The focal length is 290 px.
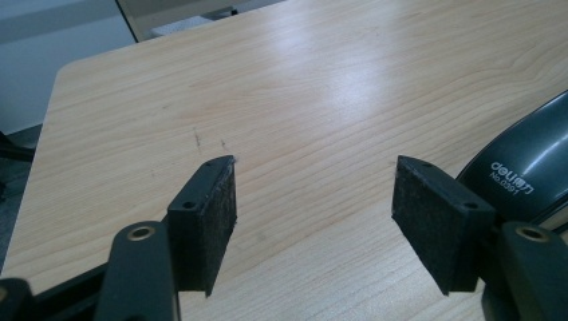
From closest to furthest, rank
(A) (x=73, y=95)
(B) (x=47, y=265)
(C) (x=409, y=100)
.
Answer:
(B) (x=47, y=265) → (C) (x=409, y=100) → (A) (x=73, y=95)

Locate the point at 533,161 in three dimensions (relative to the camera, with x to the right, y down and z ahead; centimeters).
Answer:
(12.3, 0.1, 14.2)

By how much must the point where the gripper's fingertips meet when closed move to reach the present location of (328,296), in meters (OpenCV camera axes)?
(0.015, 0.068, 0.047)

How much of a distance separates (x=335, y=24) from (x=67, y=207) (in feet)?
1.238

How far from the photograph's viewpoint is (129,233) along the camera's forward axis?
0.068m

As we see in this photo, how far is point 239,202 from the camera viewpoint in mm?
213

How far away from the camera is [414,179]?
0.088 m

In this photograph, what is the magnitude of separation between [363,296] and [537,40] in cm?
34.6

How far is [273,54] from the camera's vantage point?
367 millimetres

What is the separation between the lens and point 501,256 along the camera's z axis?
61 millimetres

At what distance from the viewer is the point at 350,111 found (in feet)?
0.883

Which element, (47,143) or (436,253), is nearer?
(436,253)

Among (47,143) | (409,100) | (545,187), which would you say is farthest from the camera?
(47,143)

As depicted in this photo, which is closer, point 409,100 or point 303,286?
point 303,286

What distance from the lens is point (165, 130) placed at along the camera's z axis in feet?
0.931

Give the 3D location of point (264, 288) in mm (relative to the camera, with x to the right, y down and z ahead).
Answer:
(-12, 74, 168)

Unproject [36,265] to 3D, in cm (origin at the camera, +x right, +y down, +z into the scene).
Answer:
(-16.9, 7.2, 19.7)

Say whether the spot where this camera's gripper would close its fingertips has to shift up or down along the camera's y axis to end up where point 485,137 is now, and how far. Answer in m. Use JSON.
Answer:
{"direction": "up", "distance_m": 0.026}

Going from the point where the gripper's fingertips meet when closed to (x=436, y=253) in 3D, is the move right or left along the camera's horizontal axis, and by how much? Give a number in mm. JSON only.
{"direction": "right", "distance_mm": 31}

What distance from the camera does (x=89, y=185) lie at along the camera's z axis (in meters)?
0.244

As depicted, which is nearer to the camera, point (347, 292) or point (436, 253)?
point (436, 253)

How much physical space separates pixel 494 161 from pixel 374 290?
94 mm

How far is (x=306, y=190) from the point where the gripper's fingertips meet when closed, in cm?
10.1

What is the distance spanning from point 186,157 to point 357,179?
0.474 feet

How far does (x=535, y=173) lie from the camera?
139 millimetres

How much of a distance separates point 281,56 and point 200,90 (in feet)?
0.356

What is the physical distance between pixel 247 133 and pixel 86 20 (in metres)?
1.236
